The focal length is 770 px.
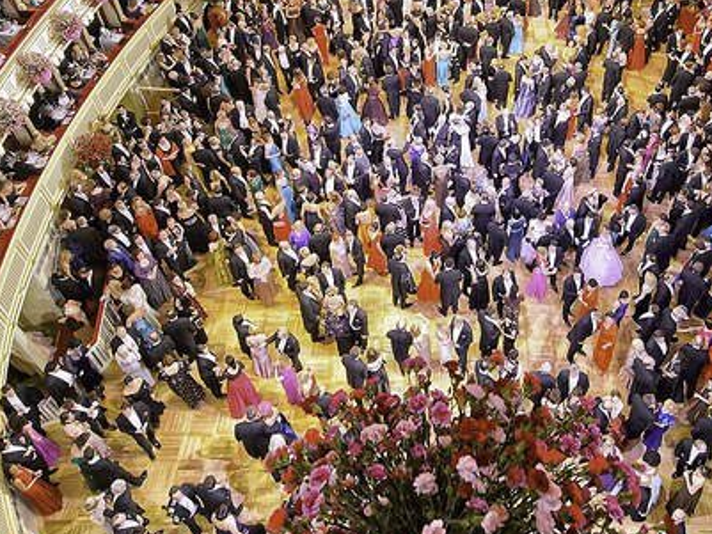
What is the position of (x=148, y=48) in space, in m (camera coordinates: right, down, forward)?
(-3.77, -4.11, 14.43)

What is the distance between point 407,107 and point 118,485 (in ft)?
26.1

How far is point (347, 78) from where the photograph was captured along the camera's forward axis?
13.6 m

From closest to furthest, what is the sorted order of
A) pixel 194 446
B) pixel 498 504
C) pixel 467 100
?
pixel 498 504, pixel 194 446, pixel 467 100

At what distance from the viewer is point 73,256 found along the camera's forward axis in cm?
1190

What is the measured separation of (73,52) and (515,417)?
39.0 ft

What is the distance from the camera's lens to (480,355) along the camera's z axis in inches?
402

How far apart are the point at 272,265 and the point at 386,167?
2355mm

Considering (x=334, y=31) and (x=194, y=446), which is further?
(x=334, y=31)

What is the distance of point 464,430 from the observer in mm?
3628

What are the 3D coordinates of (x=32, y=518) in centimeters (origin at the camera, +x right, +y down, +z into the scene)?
(-373, 289, 1015)

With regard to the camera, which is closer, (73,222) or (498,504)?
(498,504)

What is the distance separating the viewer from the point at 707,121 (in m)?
12.9

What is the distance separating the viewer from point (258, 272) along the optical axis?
453 inches

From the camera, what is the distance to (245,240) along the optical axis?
1168 cm

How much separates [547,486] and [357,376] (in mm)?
6014

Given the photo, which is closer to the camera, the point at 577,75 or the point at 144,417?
the point at 144,417

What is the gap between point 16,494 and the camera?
1002 centimetres

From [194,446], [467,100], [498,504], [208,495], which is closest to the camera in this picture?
[498,504]

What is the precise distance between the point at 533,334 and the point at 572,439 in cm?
763

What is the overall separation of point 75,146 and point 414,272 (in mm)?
5561

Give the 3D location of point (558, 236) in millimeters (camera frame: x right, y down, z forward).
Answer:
(2952, -462, 10846)

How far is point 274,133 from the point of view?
1324cm
